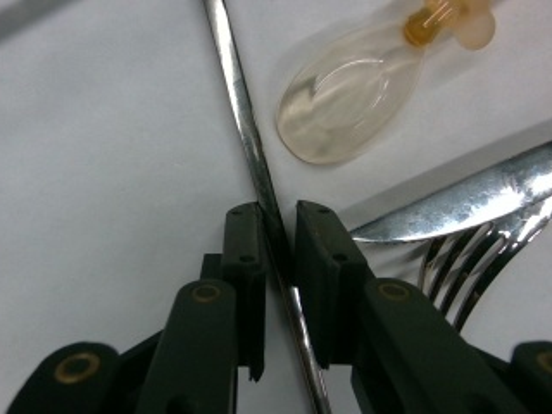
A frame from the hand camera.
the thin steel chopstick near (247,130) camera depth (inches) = 4
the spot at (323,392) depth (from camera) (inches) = 4
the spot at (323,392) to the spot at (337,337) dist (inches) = 2
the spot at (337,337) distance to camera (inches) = 3
